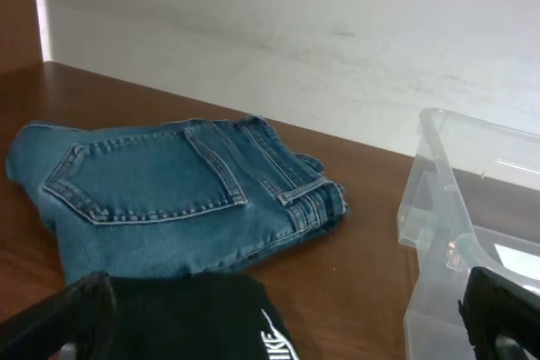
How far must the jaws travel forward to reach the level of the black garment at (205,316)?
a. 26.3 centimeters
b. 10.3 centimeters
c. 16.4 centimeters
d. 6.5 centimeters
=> b.
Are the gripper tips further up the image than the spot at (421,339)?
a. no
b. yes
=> b.
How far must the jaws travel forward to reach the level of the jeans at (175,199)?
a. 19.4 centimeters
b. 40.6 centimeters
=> a.
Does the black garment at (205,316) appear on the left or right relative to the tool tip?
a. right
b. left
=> b.
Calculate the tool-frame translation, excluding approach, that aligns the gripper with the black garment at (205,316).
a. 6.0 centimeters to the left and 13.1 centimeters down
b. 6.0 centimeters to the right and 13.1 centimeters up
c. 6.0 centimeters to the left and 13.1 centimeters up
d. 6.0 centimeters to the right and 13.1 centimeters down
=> a.
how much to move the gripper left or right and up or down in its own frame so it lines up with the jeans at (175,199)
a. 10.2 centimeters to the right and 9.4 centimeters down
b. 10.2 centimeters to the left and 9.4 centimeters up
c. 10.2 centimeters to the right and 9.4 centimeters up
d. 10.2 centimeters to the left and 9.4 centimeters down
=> d.
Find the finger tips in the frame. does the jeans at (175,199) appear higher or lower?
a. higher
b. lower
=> a.
